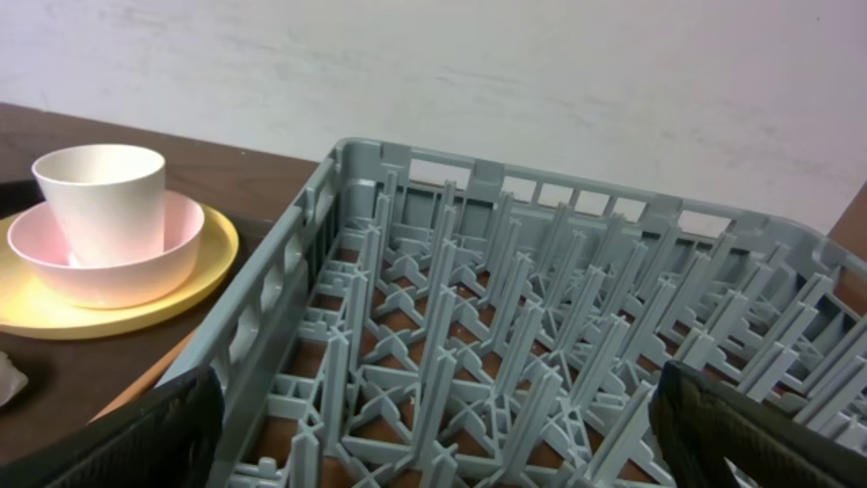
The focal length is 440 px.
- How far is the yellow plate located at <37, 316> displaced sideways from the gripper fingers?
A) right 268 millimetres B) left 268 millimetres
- B)
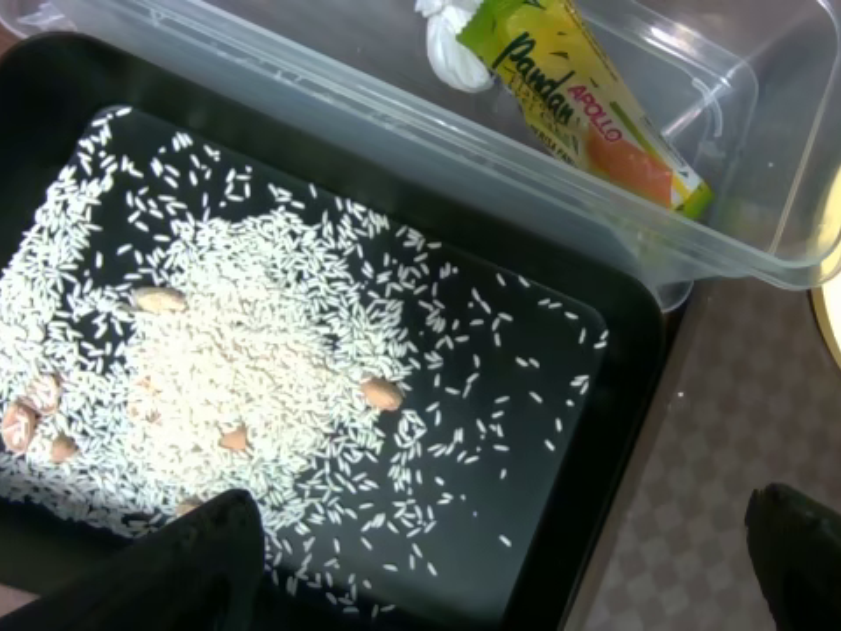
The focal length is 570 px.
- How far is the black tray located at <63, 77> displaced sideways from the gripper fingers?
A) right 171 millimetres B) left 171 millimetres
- B)
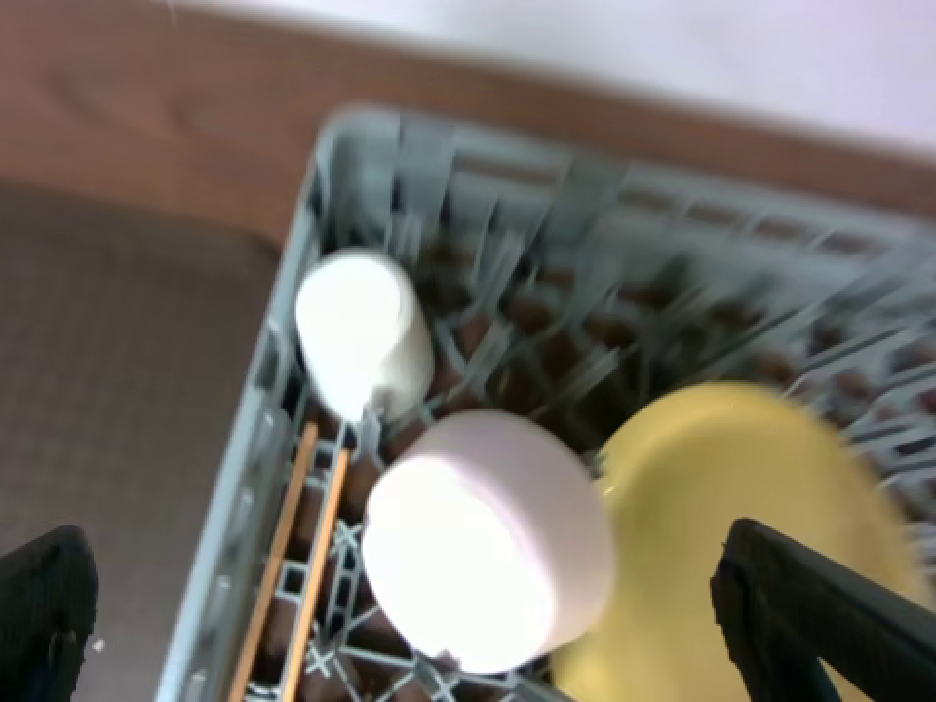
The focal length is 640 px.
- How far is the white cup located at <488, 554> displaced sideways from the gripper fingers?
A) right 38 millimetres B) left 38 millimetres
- A)
